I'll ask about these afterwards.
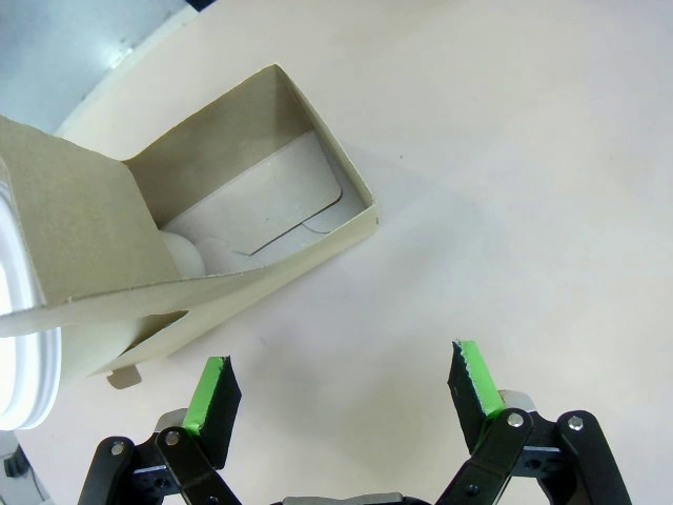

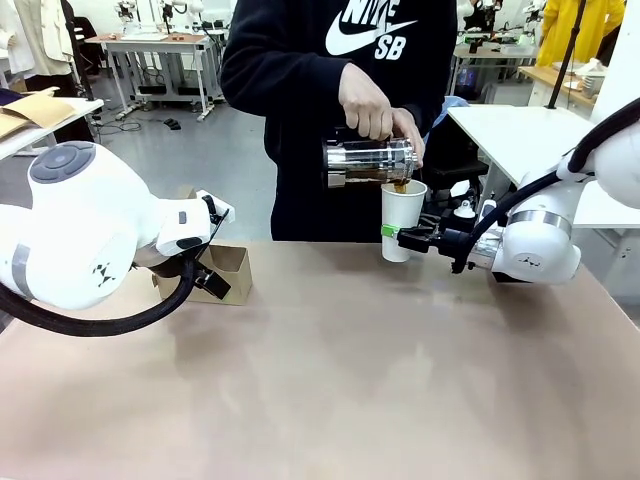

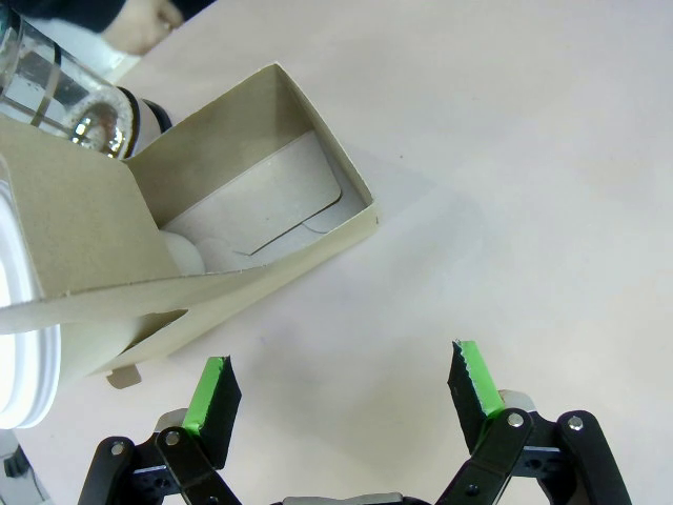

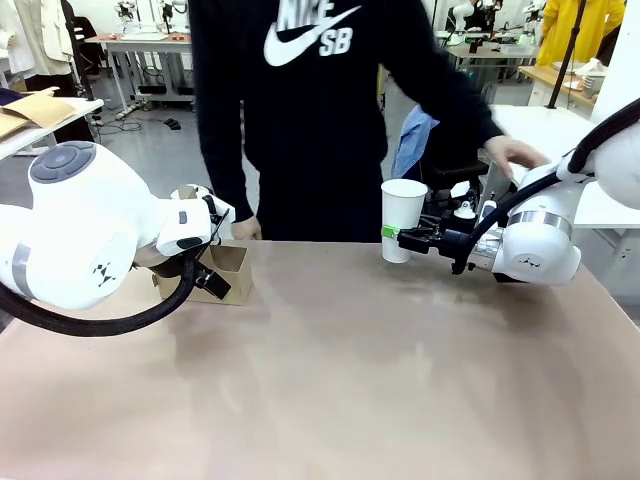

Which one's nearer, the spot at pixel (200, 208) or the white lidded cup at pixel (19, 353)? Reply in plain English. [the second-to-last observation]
Looks like the white lidded cup at pixel (19, 353).
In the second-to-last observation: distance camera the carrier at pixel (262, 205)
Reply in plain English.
251 millimeters.
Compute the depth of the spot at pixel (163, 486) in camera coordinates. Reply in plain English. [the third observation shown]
88 millimeters from the camera.
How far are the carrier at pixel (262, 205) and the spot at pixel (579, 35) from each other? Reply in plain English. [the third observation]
Straight line: 290 millimeters.
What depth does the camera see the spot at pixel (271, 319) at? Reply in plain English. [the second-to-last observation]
That's 245 millimeters.
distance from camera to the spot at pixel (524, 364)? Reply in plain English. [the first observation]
Looks like 221 millimeters.
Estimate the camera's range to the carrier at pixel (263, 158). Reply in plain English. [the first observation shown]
Somewhere near 252 millimeters.
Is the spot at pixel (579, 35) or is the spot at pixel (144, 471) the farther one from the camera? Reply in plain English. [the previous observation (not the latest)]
It's the spot at pixel (579, 35).
